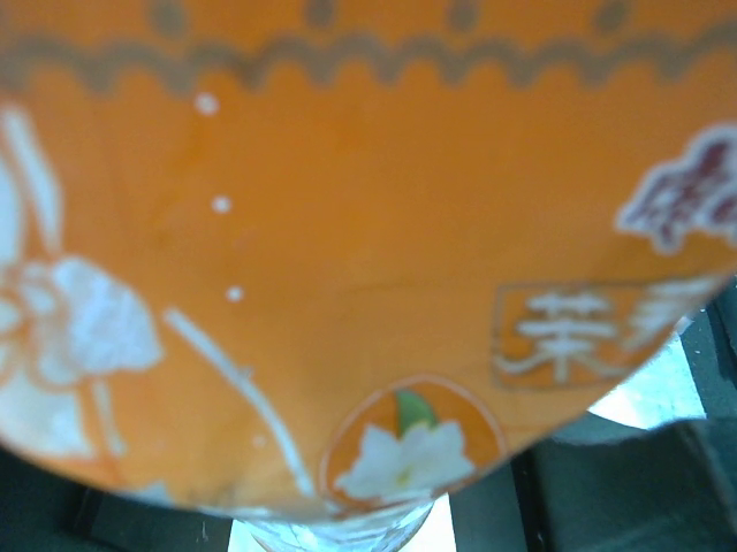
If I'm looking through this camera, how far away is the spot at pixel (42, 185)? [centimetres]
4.2 cm.

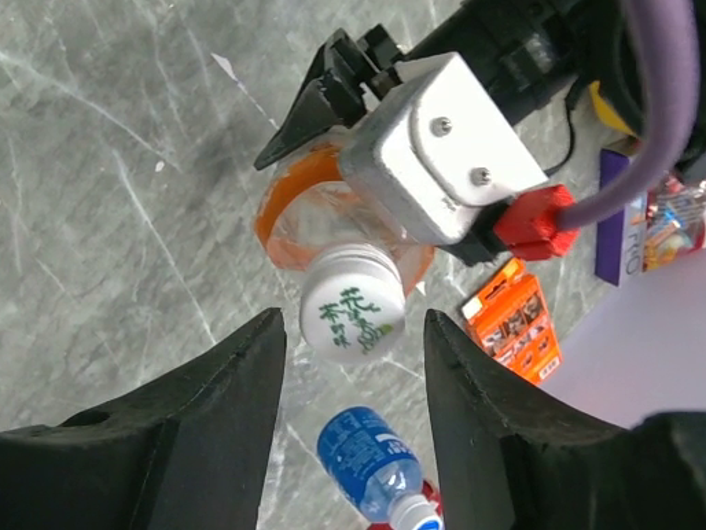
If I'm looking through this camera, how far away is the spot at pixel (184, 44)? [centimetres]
37.4 cm.

